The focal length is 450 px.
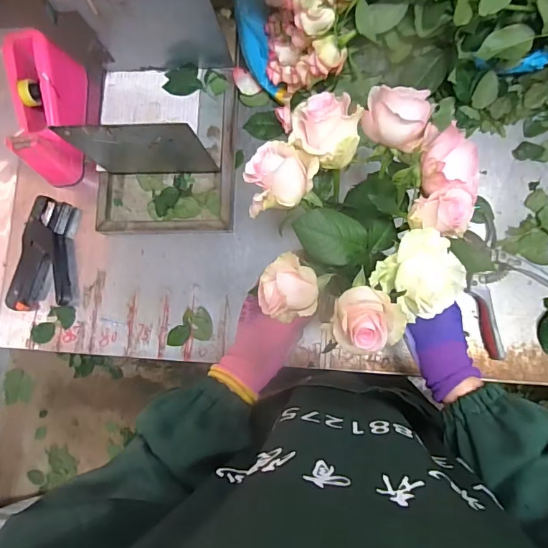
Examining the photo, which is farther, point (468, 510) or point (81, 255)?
point (81, 255)

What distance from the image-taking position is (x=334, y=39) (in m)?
0.558

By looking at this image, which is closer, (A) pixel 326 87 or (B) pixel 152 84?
(A) pixel 326 87

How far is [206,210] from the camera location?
26.59 inches

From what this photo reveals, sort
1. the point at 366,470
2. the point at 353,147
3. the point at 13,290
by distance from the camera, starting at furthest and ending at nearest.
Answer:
the point at 13,290 → the point at 353,147 → the point at 366,470

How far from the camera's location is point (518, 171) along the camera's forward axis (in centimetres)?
63.6

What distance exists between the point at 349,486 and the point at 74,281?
1.854ft

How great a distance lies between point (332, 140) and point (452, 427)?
0.282 metres

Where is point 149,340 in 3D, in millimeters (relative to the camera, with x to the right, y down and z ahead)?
(-182, 97, 667)

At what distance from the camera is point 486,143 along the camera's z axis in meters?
0.647

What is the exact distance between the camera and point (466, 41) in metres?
0.605

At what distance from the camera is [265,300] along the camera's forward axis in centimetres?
38.2

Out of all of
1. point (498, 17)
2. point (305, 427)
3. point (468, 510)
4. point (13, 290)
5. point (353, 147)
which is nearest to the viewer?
point (468, 510)

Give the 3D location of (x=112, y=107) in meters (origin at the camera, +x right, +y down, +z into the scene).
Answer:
(-0.252, -0.260, 0.702)

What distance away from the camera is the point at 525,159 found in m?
0.634

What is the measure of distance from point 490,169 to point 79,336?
0.658 meters

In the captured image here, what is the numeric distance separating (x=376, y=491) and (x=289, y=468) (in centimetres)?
5.3

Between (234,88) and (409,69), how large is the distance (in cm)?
26.1

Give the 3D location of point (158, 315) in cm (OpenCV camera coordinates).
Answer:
(-17.0, 6.2, 67.0)

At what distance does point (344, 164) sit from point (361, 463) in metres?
0.249

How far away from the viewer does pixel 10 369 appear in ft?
4.795

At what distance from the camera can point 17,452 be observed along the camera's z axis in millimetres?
1442

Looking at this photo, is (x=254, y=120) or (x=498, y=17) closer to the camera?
(x=498, y=17)
